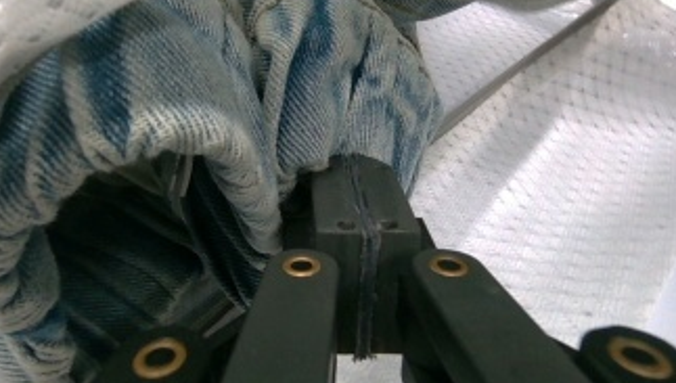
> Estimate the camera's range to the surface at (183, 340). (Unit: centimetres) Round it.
Estimated at 6 centimetres.
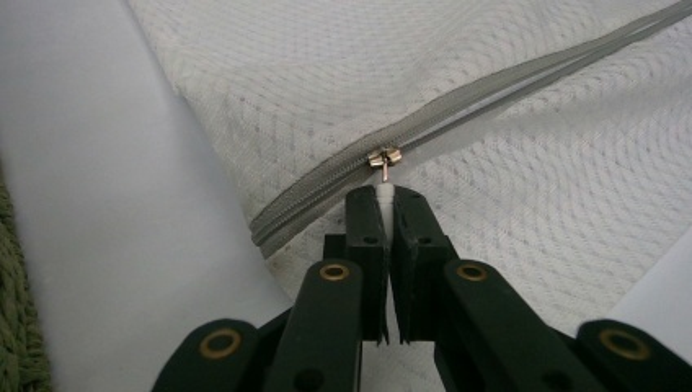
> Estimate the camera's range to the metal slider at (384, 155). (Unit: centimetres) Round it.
Estimated at 11 centimetres.
